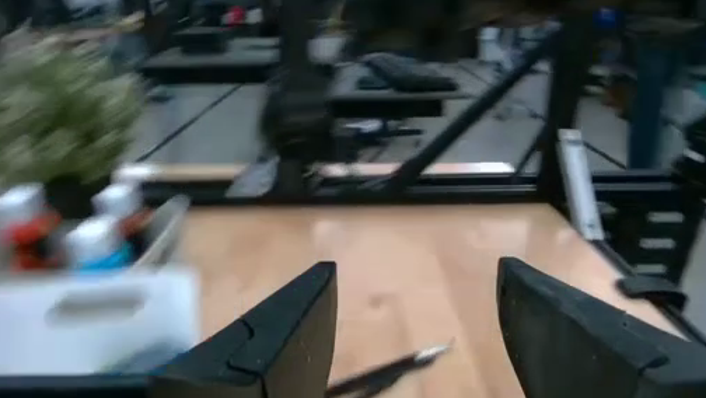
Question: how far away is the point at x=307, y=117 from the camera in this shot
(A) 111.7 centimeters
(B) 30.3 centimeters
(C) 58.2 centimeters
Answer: (C) 58.2 centimeters

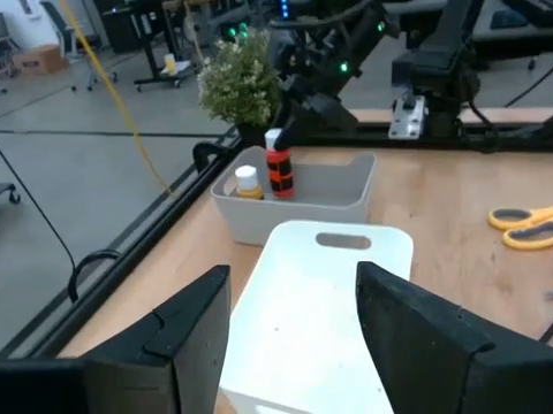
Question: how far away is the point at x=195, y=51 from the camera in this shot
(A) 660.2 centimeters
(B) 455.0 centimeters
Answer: (B) 455.0 centimeters

